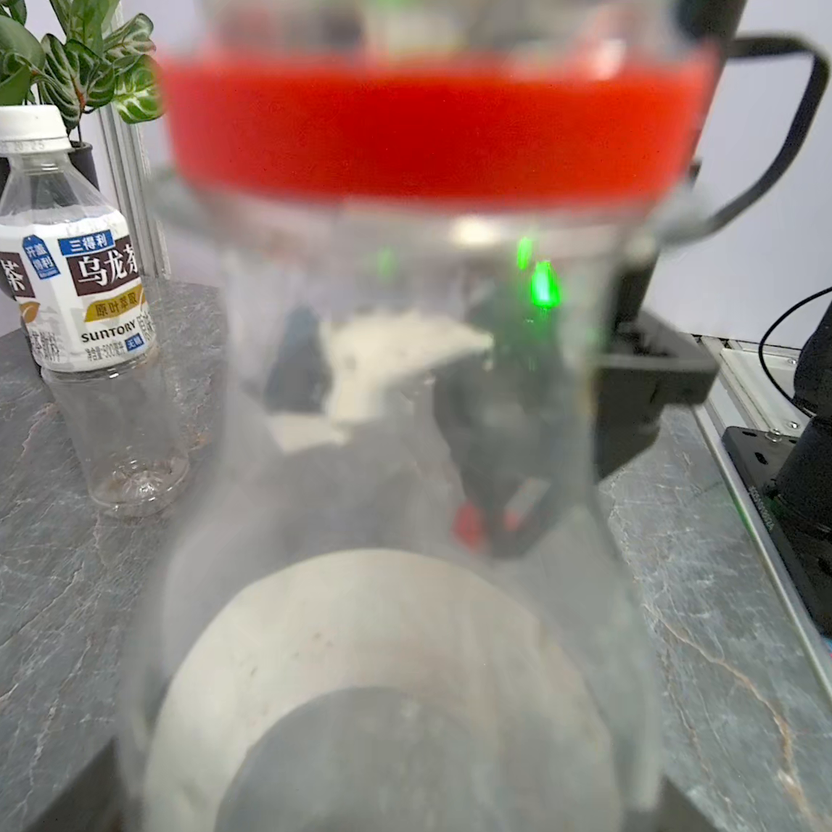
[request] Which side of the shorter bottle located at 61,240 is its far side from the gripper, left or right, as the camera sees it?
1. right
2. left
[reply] 2
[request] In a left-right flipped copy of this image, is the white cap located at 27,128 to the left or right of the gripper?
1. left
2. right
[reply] 2
